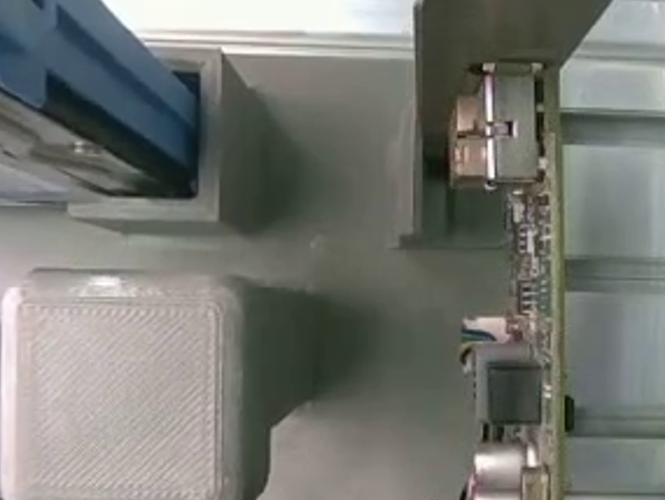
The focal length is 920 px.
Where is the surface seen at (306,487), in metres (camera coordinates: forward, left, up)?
(0.241, 0.007, -0.063)

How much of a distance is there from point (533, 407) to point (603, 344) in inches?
4.76

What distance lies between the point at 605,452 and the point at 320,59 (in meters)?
0.130

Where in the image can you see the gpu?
(528, 300)

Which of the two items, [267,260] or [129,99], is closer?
[129,99]

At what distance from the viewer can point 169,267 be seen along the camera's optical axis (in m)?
0.245

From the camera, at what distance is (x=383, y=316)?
24.2 centimetres

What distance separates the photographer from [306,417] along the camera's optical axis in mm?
242

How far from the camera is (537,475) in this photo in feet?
0.414

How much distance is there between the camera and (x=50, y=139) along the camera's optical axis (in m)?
0.155

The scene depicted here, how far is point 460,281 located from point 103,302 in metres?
0.148

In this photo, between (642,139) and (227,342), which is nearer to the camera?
(227,342)

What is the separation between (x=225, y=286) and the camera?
0.106 m

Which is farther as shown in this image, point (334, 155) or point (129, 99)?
point (334, 155)

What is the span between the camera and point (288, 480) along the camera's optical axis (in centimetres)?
24.1

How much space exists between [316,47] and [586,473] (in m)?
0.136

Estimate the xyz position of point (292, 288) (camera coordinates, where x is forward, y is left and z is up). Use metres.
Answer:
(0.243, 0.010, -0.010)

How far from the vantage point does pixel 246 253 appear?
245 mm
